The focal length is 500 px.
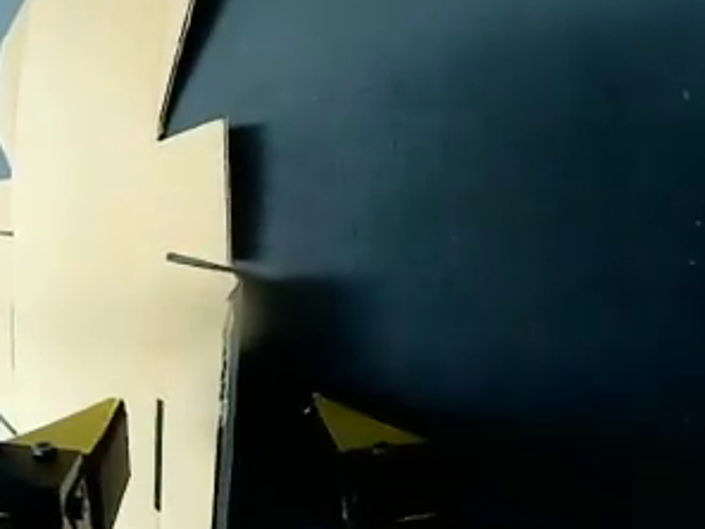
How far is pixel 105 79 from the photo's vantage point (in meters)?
0.172

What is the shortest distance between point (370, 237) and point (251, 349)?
4.6 cm

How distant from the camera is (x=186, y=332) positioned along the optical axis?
0.140m

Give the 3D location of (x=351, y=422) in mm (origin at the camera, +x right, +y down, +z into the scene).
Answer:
(1, 31, 96)

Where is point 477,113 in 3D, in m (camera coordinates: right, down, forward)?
(0.023, -0.026, 0.084)

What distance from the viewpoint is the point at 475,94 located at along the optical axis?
0.275 ft

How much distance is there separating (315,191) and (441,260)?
0.110ft

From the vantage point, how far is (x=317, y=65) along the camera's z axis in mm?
105

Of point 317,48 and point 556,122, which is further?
point 317,48

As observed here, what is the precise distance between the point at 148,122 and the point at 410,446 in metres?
0.128

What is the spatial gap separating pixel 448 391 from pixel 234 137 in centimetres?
8.2

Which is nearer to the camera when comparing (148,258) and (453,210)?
(453,210)

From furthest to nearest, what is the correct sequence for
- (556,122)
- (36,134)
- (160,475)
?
(36,134) → (160,475) → (556,122)

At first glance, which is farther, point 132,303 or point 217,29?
point 132,303

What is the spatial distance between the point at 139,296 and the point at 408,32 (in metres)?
0.121

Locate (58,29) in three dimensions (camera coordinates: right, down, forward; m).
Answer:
(-0.151, -0.126, 0.212)

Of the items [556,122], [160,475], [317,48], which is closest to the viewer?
[556,122]

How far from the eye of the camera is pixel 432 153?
9.0 cm

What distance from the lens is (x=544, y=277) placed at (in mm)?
79

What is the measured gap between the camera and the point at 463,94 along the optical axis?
0.085m

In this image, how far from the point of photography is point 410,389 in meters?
0.095

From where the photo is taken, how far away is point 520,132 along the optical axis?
79 mm

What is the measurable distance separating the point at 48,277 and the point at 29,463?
179 millimetres
